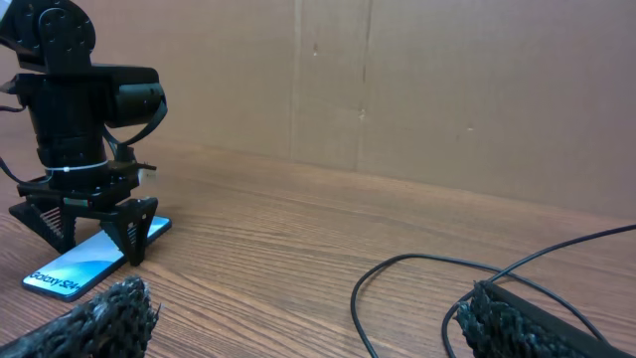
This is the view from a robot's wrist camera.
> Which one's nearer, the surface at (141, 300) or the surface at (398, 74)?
The surface at (141, 300).
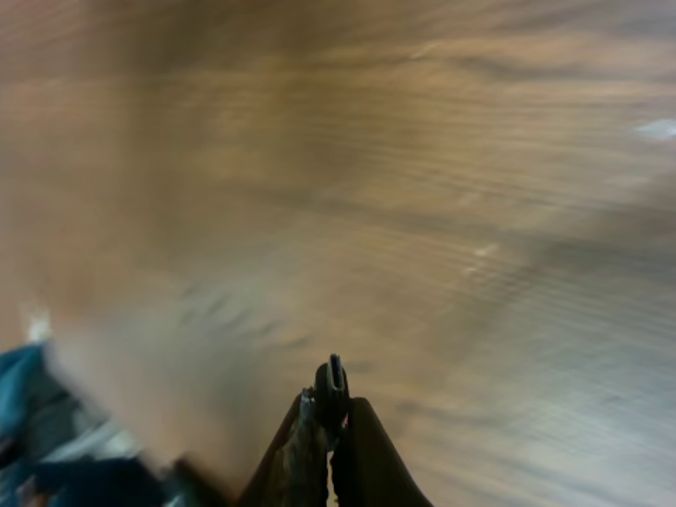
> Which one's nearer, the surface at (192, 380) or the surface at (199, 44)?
The surface at (199, 44).
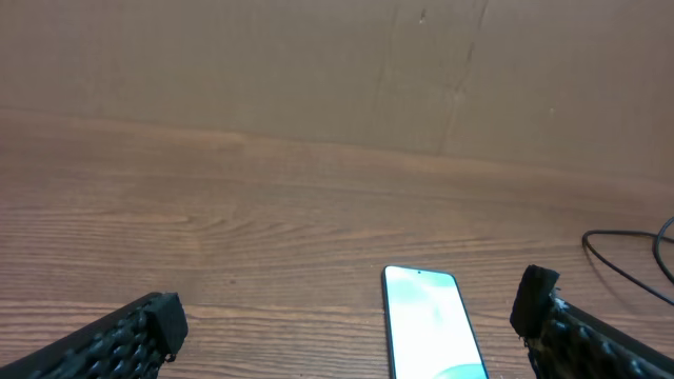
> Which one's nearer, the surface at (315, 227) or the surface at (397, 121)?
The surface at (315, 227).
